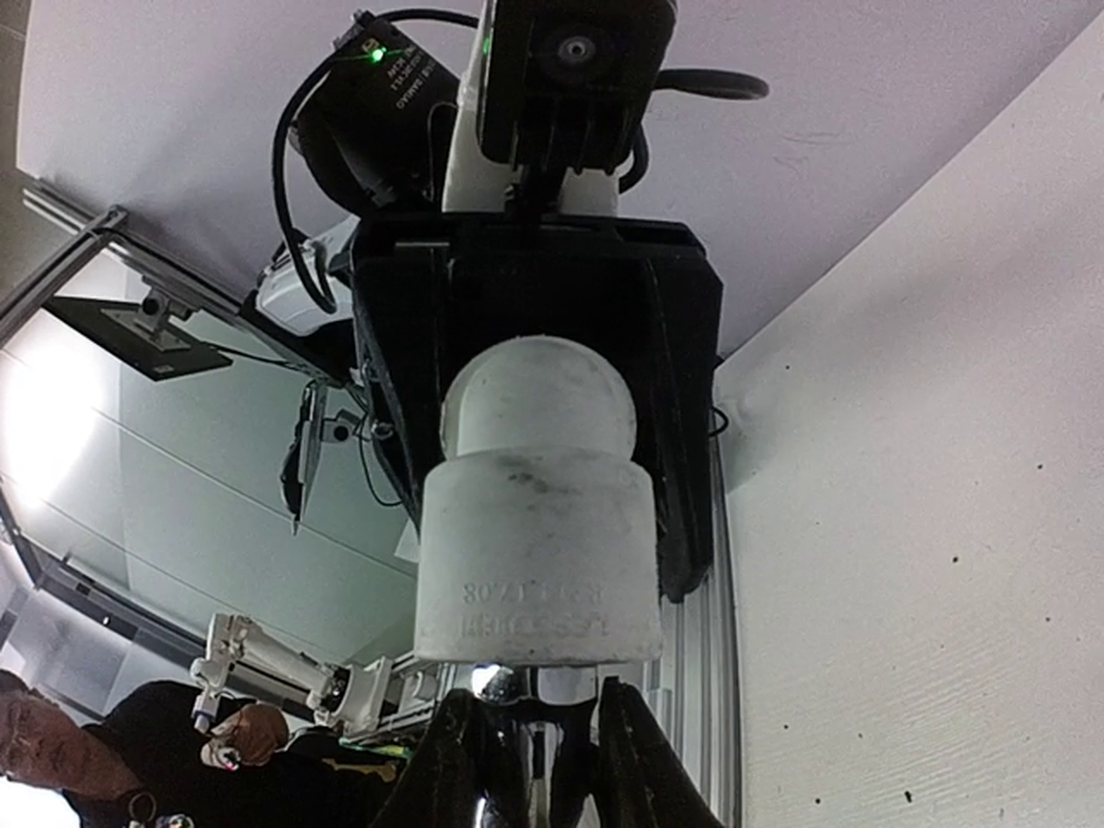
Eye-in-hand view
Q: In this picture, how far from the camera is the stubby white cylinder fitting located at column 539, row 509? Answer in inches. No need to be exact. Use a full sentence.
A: The stubby white cylinder fitting located at column 539, row 509 appears at a camera distance of 3 in.
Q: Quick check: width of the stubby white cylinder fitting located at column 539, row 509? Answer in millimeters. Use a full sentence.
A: In reality, the stubby white cylinder fitting located at column 539, row 509 is 34 mm wide.
